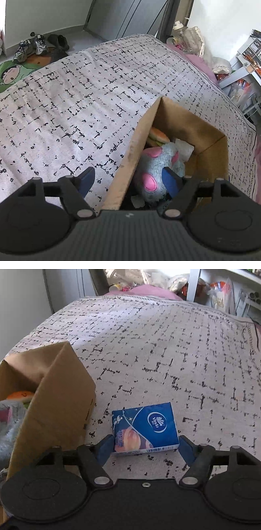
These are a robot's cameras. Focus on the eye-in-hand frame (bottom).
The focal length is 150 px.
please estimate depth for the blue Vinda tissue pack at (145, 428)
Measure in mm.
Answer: 133 mm.
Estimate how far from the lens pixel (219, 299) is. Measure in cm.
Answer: 59 cm.
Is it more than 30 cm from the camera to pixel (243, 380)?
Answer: No.
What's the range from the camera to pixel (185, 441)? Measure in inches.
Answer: 4 in.
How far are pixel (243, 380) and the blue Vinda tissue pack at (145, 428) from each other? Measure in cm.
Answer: 22 cm.
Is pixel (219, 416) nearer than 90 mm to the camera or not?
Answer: No.
